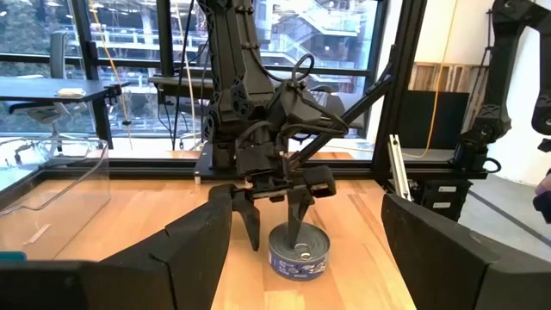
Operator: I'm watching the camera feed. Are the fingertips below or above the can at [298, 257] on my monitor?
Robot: Above.
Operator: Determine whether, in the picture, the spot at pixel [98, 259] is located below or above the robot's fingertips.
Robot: Below.
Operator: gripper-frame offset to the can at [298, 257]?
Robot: 0.016m to the right / 0.199m down / 0.211m forward.
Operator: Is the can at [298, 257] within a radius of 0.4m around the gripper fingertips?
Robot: Yes.
